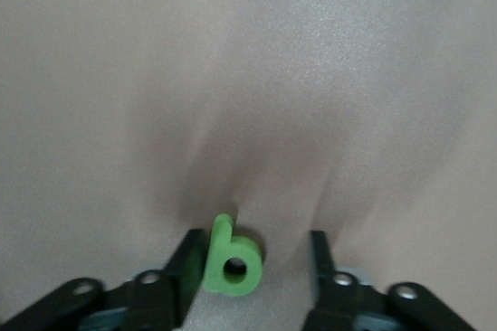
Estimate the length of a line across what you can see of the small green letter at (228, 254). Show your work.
Real size ≈ 2.2 cm
Opposite edges: (209, 251), (260, 260)
Size in pixels = √((260 − 209)² + (260 − 251)²) = 52 px
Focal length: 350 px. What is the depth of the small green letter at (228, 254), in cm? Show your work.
Distance = focal length × real size ÷ size in pixels = 350 × 2.2 ÷ 52 = 14.8 cm
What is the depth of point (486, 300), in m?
0.163
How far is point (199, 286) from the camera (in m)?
0.153
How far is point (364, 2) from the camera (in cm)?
15.1
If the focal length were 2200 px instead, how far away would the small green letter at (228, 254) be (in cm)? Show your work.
Distance = focal length × real size ÷ size in pixels = 2200 × 2.2 ÷ 52 = 93.1 cm
